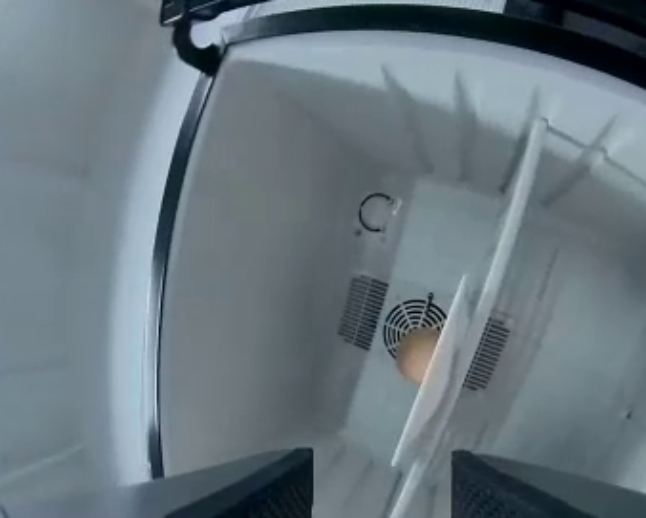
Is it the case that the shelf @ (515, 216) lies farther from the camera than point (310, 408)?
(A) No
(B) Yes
A

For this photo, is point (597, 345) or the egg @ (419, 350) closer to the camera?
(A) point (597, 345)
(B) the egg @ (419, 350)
B

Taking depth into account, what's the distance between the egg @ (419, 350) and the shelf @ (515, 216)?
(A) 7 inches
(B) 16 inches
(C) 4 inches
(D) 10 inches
C

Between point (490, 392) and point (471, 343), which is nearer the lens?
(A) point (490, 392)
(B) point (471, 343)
B

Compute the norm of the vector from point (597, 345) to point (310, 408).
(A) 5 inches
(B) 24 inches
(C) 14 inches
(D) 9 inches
C

